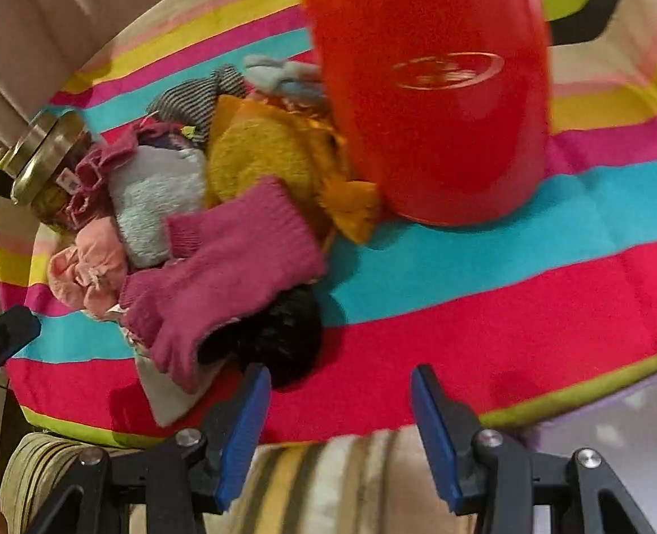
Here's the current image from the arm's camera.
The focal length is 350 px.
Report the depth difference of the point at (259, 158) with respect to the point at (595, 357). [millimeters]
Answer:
86 mm
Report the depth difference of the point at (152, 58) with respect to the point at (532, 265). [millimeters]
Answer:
296 mm
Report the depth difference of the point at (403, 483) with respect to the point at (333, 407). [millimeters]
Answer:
-65 mm
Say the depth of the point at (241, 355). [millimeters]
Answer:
193 mm
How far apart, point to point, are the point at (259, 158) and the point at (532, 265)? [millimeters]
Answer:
182 mm
